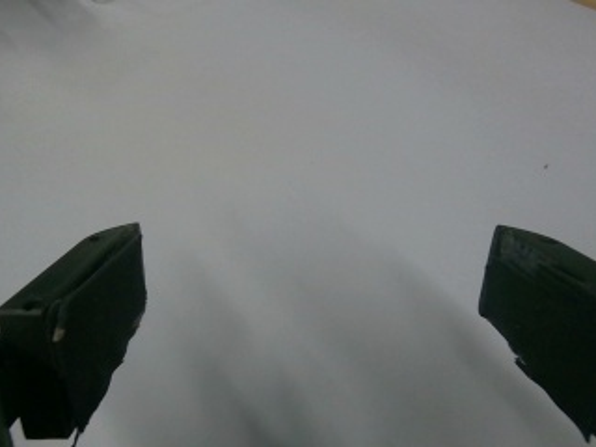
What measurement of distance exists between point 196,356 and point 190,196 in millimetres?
78

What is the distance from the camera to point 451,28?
11.93 inches

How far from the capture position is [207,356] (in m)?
0.15

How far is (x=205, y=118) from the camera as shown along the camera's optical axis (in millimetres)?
227

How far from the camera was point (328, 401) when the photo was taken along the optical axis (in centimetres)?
14.1

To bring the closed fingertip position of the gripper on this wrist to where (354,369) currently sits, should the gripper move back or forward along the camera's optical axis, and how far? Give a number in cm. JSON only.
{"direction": "forward", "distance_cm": 3.6}

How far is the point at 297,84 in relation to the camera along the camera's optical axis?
0.25m

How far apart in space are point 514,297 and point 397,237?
0.10 metres

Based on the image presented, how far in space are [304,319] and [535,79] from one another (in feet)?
0.74

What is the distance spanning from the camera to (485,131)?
234mm

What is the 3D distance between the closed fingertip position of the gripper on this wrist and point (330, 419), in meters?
0.07

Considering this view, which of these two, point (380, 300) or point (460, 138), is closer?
point (380, 300)

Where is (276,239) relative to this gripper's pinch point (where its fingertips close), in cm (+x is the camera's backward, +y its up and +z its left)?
(-6.8, -0.1, 1.1)

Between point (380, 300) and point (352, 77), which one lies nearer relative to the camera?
point (380, 300)

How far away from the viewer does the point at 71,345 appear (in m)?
0.06

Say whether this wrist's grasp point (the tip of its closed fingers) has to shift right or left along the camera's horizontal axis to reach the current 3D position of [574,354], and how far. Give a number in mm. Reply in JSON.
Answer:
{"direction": "right", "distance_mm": 46}

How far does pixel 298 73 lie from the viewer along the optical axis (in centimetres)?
25.9

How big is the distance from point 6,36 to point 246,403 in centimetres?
29.9

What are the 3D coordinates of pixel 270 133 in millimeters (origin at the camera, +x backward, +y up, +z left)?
(-223, 50, 15)

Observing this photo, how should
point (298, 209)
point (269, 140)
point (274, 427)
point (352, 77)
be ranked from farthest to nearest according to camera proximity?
point (352, 77) → point (269, 140) → point (298, 209) → point (274, 427)

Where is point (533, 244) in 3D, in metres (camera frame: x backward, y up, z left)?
(-0.081, -0.004, -0.045)

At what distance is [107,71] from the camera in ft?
0.82

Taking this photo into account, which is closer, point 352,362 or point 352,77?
point 352,362

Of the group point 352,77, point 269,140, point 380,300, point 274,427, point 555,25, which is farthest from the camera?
point 555,25

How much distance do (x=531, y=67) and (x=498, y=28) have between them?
51 millimetres

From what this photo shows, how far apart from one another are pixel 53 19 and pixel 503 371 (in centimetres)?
35.4

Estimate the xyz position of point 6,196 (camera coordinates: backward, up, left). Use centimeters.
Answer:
(-18.5, 1.3, 14.0)
